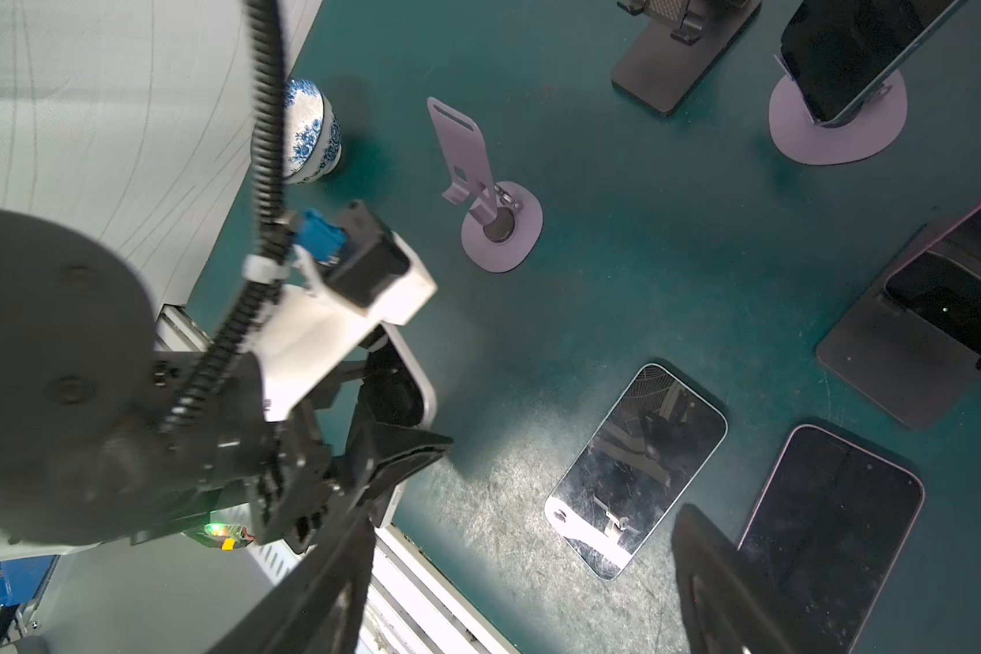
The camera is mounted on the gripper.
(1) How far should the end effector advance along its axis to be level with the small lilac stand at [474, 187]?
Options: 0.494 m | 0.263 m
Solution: 0.263 m
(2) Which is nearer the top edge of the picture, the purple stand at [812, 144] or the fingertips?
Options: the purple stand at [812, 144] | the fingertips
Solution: the purple stand at [812, 144]
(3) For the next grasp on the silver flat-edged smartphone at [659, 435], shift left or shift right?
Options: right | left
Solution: right
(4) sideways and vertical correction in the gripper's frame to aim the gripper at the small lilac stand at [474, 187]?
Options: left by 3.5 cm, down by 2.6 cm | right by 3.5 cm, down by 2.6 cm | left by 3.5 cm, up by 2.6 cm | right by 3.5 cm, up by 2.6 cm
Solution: left by 3.5 cm, up by 2.6 cm
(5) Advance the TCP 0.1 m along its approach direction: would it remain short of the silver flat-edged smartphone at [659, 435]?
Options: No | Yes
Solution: Yes
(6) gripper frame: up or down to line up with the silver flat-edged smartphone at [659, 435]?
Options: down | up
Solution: down
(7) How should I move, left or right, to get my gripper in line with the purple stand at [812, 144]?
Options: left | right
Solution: right
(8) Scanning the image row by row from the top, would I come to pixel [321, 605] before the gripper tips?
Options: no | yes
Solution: no
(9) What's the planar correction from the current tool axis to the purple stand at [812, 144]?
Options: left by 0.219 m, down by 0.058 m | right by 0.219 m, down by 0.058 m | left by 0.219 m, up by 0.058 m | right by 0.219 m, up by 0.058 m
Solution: right by 0.219 m, up by 0.058 m
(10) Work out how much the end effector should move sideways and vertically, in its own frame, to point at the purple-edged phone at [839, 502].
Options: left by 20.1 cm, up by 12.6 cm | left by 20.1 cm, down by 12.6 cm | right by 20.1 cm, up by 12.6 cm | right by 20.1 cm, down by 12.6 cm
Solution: right by 20.1 cm, down by 12.6 cm
